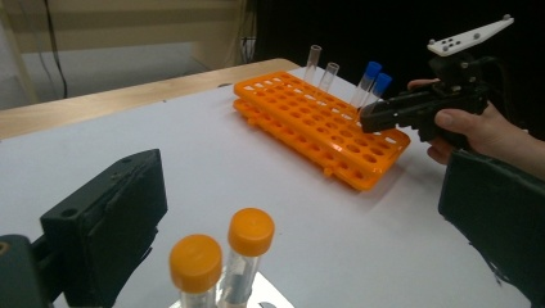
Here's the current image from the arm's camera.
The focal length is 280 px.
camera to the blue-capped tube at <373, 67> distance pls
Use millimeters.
345 millimetres.
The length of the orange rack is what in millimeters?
242 millimetres.
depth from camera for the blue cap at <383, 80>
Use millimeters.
334 millimetres.
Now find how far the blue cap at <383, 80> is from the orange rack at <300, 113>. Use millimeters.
113 millimetres.
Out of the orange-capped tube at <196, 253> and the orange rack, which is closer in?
The orange-capped tube.
